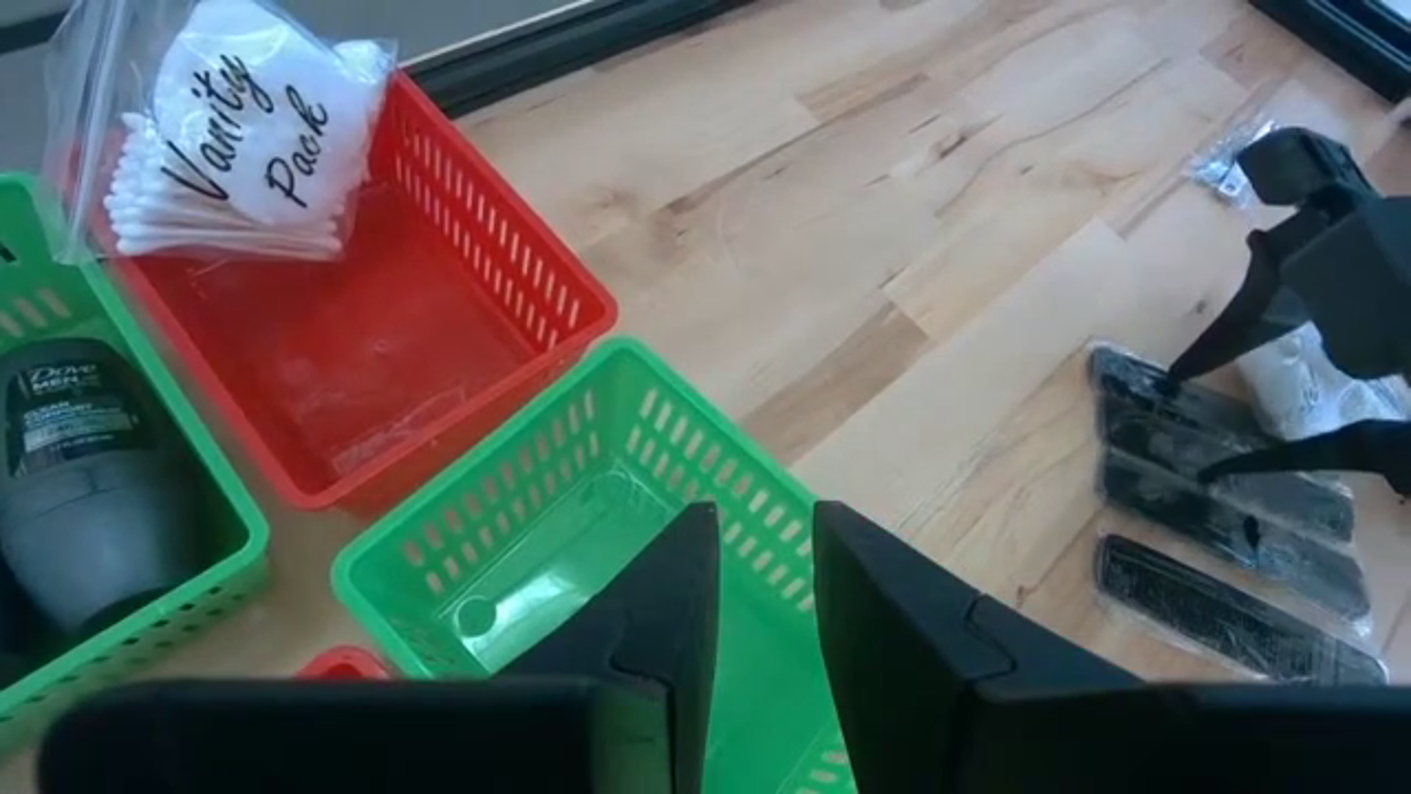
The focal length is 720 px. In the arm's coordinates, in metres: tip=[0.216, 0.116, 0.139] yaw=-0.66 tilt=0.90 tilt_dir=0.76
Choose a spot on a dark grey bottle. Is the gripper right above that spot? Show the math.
Dark grey bottle: pixel (80, 442)
Going straight down, the gripper lands at: (660, 689)
Error right in the picture ≈ -0.173 m
Error up in the picture ≈ 0.055 m
Picture right, in the arm's axes = (cos(yaw), sin(yaw)) = (cos(-0.66), sin(-0.66)) = (0.790, -0.613)
Picture up, in the arm's axes = (-sin(yaw), cos(yaw)) = (0.613, 0.790)
Move = error right × picture right + error up × picture up = -0.173 × (0.790, -0.613) + 0.055 × (0.613, 0.790) = (-0.103, 0.149) m
Target = tip + move = (0.216, 0.116) + (-0.103, 0.149) = (0.113, 0.265) m
Length of the move = √((-0.103)² + 0.149²) = 0.181 m
Lined up (within 0.02 m)? 0.181 ≥ 0.02, so no
